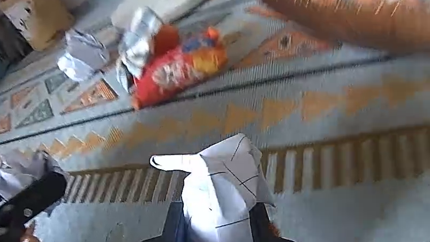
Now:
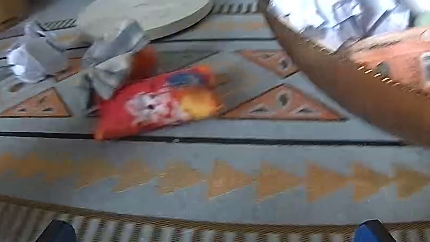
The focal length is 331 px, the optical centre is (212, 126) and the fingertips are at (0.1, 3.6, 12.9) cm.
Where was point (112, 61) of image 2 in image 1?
[138, 46]
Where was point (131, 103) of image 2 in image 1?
[156, 75]
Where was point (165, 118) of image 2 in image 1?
[184, 80]
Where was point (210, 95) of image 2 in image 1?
[216, 53]
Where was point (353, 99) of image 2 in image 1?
[332, 27]
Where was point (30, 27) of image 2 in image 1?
[70, 35]
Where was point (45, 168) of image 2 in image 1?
[103, 142]
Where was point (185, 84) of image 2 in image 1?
[194, 49]
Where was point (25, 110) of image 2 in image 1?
[82, 103]
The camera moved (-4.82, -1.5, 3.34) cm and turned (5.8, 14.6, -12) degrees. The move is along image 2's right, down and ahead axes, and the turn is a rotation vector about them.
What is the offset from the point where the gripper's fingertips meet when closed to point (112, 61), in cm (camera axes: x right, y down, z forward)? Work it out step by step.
In image 1: (138, 46)
Lens distortion: small
Corrected for the turn = (138, 46) rotated by (-5.8, -14.6, 12) degrees = (62, 52)
Parallax in x = 62 − 112 = -50 px
Pixels from centre = 62 − 212 = -150 px
Depth = (focal length × move right − pixels from centre × move ahead) ÷ parallax = (331 × (-4.82) − (-150) × 3.34) ÷ (-50) = (-1595.42 − (-501)) ÷ (-50) = -1094.42 ÷ (-50) = 21.9 cm
Right of the camera ≈ -7.0 cm
Down from the camera ≈ -4.6 cm
From the fingertips = (right, down, depth) − fingertips = (-7.0, -4.6, 21.9) − (0.1, 3.6, 12.9) = (-7.1, -8.2, 9.0) cm
If I closed now, would that point be between the fingertips? no
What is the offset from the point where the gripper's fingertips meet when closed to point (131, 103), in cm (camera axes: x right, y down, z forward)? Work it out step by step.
In image 1: (156, 75)
Lens distortion: small
Corrected for the turn = (156, 75) rotated by (-5.8, -14.6, 12) degrees = (75, 86)
Parallax in x = 75 − 131 = -56 px
Pixels from centre = 75 − 212 = -137 px
Depth = (focal length × move right − pixels from centre × move ahead) ÷ parallax = (331 × (-4.82) − (-137) × 3.34) ÷ (-56) = (-1595.42 − (-457.58)) ÷ (-56) = -1137.84 ÷ (-56) = 20.3 cm
Right of the camera = (x − centre x) × depth ÷ focal length = (131 − 212) × 20.3 ÷ 331 = -5.0 cm
Down from the camera = (y − centre y) × depth ÷ focal length = (103 − 126) × 20.3 ÷ 331 = -1.4 cm
From the fingertips = (right, down, depth) − fingertips = (-5.0, -1.4, 20.3) − (0.1, 3.6, 12.9) = (-5.1, -5.0, 7.4) cm
If I closed now, would that point be between the fingertips? no
